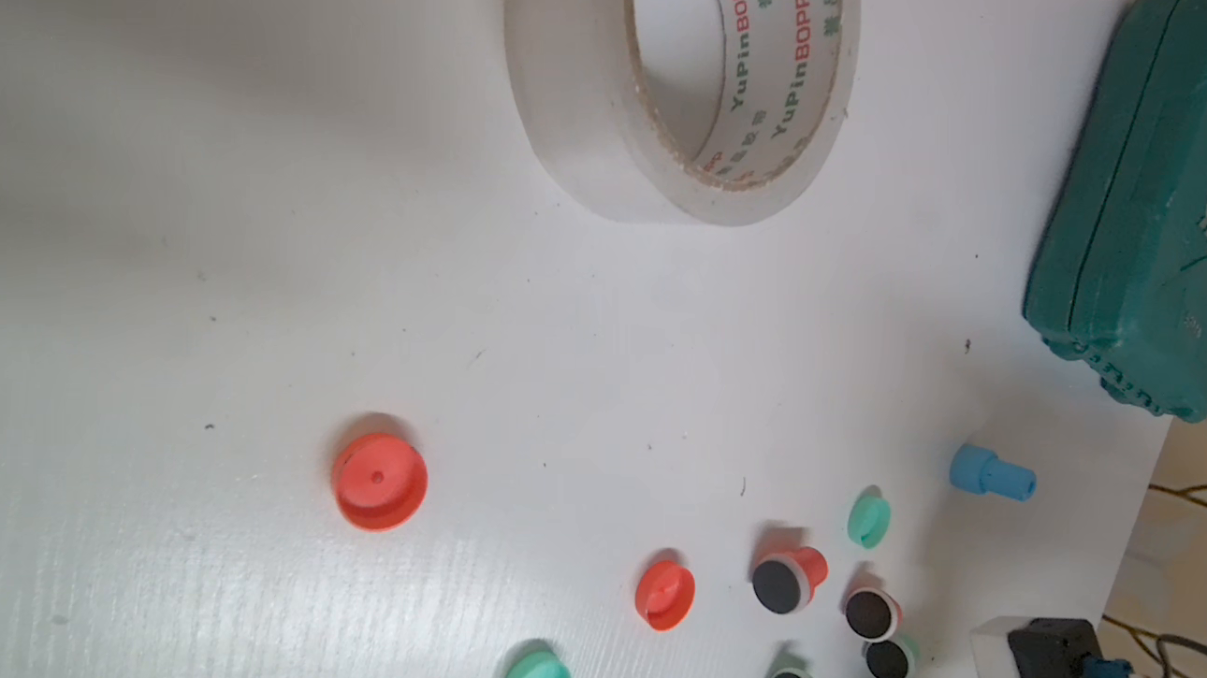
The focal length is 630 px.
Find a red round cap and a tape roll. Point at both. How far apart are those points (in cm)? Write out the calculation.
Red round cap: at (379, 474), depth: about 18.3 cm
Tape roll: at (647, 159), depth: about 15.9 cm
Offset across the image: about 10.8 cm
Depth offset = 18.3 - 15.9 = 2.4 cm
Straight-line distance = sqrt(offset across the image^2 + depth offset^2) = sqrt(10.8^2 + 2.4^2) = 11.1 cm
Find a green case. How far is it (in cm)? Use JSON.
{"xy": [1177, 202], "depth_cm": 33.7}
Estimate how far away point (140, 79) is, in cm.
13.7
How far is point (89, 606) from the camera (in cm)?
15.4
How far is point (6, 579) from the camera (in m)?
0.14
